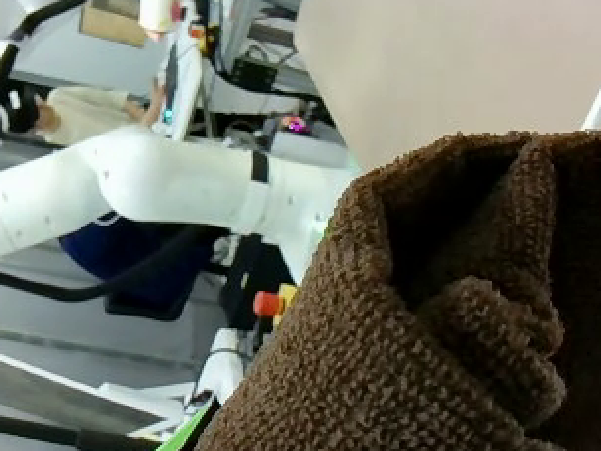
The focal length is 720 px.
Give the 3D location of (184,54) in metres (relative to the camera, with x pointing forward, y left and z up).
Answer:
(2.655, 0.427, 0.646)

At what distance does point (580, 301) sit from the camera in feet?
0.342

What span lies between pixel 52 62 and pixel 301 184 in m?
4.783

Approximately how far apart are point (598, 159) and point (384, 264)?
0.041 m

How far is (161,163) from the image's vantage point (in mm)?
898

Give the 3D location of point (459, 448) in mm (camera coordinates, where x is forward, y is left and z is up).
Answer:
(77, -18, -24)

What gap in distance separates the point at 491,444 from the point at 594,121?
34.4cm

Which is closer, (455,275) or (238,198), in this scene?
(455,275)

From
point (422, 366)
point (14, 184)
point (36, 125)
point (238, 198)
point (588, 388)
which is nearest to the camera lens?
point (422, 366)

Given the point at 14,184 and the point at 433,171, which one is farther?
the point at 14,184

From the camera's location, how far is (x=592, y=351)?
10.7 cm

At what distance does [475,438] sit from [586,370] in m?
0.041

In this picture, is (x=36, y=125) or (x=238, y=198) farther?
(x=36, y=125)

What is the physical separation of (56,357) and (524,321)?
12.888ft

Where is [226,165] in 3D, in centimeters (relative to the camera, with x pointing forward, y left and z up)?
(94.7, 9.7, 7.9)

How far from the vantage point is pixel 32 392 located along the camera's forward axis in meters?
0.972

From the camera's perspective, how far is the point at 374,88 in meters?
0.753

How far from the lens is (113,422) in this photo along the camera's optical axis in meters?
0.986

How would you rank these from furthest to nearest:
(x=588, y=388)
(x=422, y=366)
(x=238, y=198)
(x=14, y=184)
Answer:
(x=238, y=198), (x=14, y=184), (x=588, y=388), (x=422, y=366)

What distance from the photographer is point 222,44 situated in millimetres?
2322

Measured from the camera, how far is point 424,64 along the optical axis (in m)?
0.652

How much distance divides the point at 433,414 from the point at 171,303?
3189 millimetres

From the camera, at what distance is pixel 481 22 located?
0.562 metres
